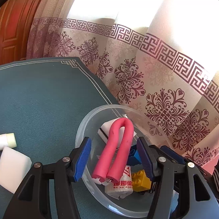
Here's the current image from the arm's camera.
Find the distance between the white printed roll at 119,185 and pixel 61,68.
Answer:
Approximately 38 centimeters
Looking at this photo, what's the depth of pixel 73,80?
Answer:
Approximately 30 centimeters
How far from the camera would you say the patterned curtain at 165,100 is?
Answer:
Approximately 21 centimeters
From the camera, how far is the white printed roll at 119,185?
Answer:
Approximately 10 centimeters
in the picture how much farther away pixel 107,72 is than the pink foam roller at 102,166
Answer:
Approximately 21 centimeters
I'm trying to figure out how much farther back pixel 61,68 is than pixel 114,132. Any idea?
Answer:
Approximately 18 centimeters
